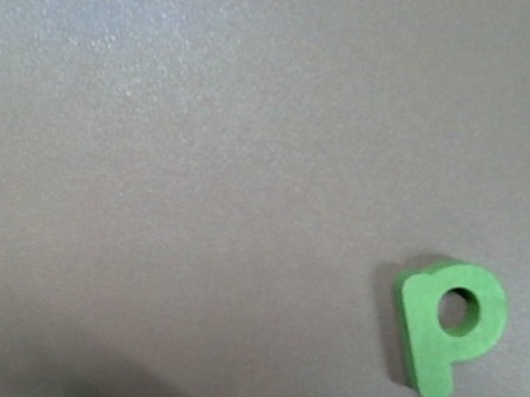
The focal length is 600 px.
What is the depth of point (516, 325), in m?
0.151
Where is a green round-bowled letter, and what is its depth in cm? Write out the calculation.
Location: (434, 346)
Endpoints: (403, 337), (504, 322)
Size in pixels = √((504 - 403)² + (337 - 322)²) = 102 px
Physical size ≈ 2.4 cm
Distance from the camera = focal length × physical size / size in pixels = 600 × 2.4 / 102 = 14.1 cm
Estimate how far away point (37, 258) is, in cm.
14.9
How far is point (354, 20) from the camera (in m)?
0.141
